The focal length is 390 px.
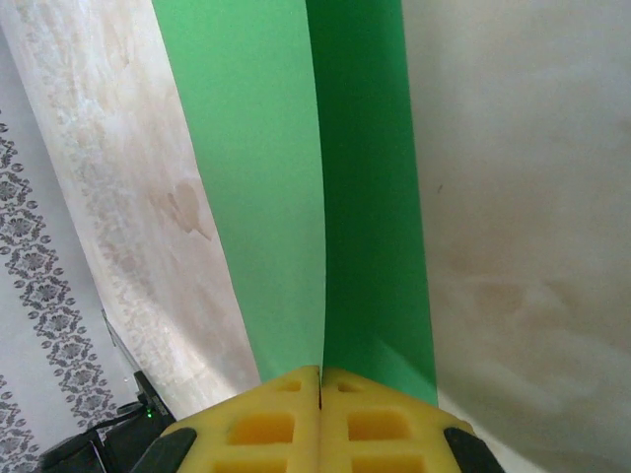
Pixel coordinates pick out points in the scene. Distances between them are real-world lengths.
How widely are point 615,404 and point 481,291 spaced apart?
27 mm

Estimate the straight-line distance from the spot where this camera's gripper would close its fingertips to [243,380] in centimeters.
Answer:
12.7

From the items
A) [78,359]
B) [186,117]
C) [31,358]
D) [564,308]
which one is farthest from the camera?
[78,359]

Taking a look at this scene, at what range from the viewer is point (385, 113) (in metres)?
0.079

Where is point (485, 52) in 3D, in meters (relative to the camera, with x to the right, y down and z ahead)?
(0.027, -0.030, 0.061)

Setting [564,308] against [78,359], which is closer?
[564,308]

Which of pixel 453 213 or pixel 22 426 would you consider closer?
pixel 453 213

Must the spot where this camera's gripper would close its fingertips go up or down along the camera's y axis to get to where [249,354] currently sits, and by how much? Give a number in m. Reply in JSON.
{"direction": "down", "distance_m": 0.019}

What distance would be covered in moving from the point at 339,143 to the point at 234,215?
69 mm

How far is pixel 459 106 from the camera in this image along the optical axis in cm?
6.7

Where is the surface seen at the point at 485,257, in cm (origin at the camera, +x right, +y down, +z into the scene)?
(3.2, 0.3, 7.2)

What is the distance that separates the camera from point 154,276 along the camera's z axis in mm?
290

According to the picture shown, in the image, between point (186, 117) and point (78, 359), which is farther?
point (78, 359)

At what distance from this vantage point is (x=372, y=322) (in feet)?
0.337

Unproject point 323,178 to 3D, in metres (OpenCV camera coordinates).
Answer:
(0.002, -0.016, 0.100)

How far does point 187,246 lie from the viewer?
0.205m

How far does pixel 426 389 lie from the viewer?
9.6 cm

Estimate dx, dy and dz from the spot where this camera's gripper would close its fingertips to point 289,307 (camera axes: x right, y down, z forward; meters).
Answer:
(-0.010, -0.011, 0.045)

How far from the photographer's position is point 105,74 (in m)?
0.220

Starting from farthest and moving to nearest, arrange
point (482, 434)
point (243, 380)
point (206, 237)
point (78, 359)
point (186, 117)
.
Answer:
1. point (78, 359)
2. point (243, 380)
3. point (206, 237)
4. point (186, 117)
5. point (482, 434)

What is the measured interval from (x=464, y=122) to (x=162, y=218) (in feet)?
0.642

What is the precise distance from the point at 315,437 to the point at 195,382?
0.871ft

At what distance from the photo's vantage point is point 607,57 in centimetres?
4.9

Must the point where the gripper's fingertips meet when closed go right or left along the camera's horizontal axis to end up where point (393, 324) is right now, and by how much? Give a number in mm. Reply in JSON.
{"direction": "right", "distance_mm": 19}

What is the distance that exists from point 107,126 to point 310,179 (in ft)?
0.689

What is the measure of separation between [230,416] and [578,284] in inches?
2.46

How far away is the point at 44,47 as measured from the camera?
13.05 inches
